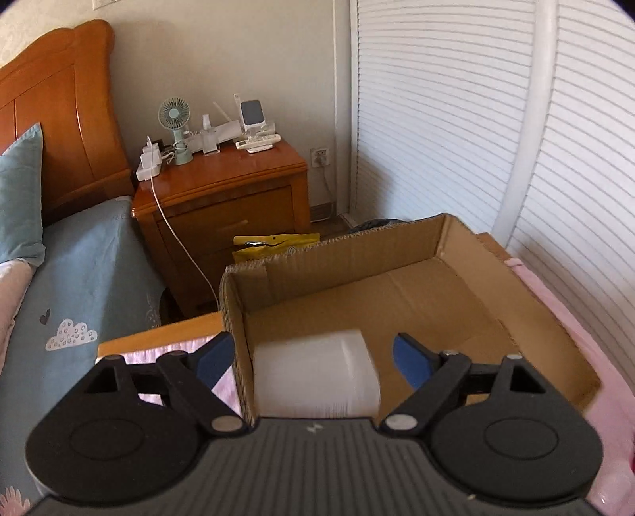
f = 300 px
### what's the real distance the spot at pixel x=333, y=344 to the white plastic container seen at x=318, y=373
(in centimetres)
2.6cm

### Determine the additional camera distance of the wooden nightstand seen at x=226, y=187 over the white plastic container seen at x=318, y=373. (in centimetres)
50.0cm

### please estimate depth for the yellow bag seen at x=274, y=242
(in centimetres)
82.3cm

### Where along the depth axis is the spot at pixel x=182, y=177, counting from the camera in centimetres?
71.9cm

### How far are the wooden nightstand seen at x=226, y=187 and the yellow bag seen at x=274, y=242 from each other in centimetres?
21.3cm

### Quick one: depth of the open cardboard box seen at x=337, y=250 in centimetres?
28.2cm

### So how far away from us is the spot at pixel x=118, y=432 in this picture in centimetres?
4.9cm

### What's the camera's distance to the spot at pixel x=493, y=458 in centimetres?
4.0cm

